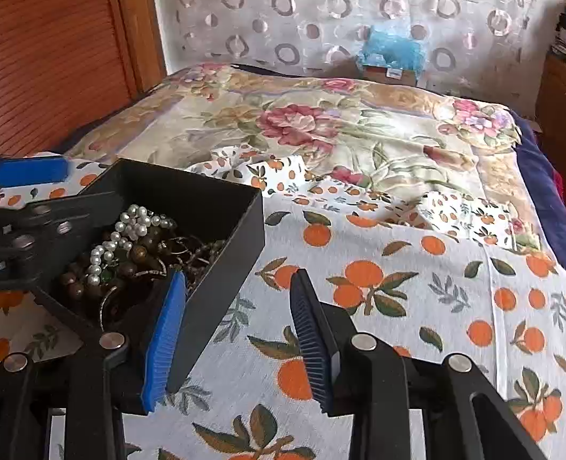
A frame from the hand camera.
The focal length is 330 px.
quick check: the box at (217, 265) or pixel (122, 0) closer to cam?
The box at (217, 265).
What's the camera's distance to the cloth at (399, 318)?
20.2 centimetres.
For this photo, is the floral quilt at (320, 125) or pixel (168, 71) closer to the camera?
The floral quilt at (320, 125).
